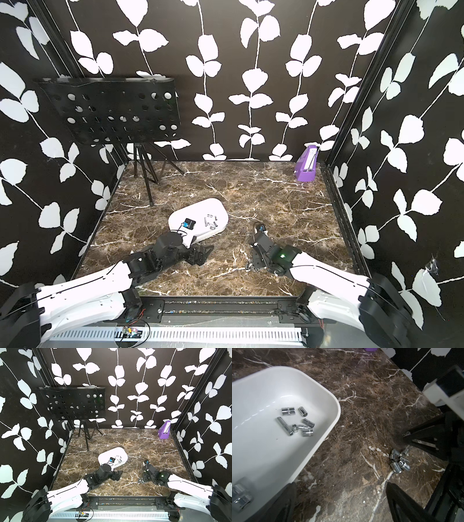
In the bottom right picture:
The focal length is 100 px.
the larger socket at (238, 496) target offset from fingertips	Left 6 inches; down 2 inches; forward 1 inch
